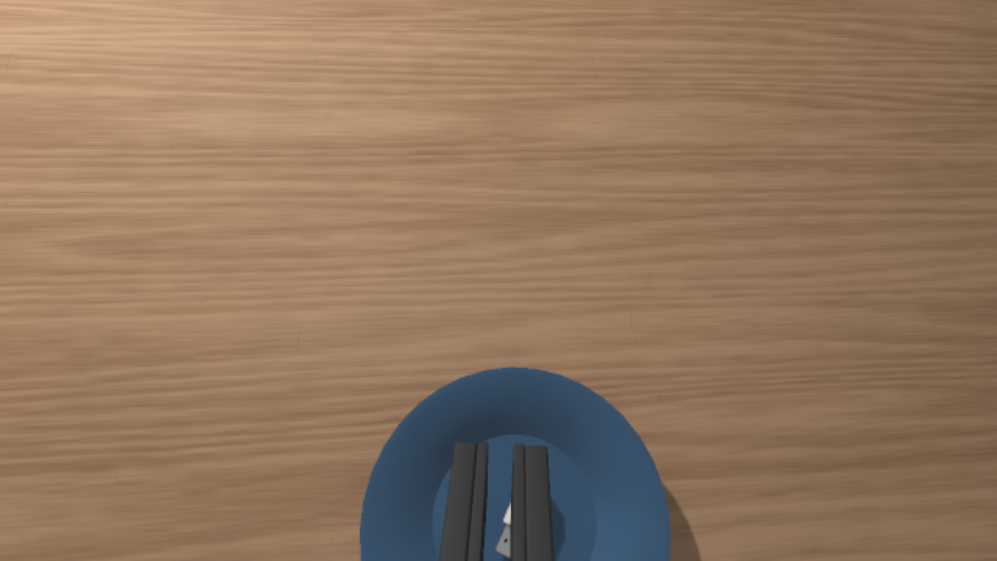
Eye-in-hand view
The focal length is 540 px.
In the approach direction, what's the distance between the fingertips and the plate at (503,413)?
4.6 in
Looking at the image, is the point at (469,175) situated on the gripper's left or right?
left
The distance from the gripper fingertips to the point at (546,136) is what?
10.2 in
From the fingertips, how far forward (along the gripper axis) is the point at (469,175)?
9.1 in
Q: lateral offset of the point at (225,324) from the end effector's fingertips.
5.8 in left
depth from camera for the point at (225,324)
11.1 in
